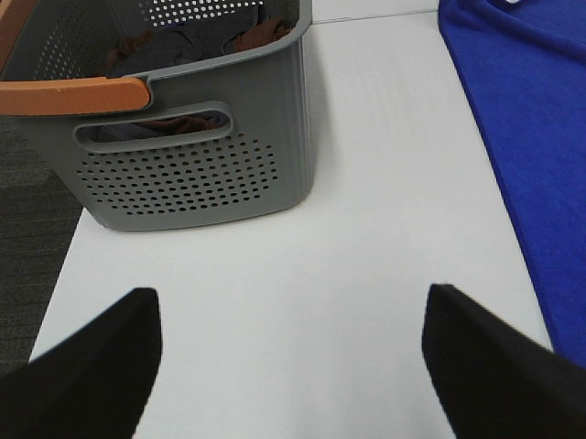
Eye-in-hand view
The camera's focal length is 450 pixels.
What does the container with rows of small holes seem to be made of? It seems to be made of moulded plastic.
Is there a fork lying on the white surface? No, there isn't.
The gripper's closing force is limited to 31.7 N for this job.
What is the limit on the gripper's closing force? 31.7 N
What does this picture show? A grey laundry basket with orange handles and dark clothes inside stands on a white table, with a blue cloth lying along the right side.
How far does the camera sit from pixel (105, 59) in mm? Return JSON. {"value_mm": 592}
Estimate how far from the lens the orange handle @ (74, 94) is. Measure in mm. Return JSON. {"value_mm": 310}
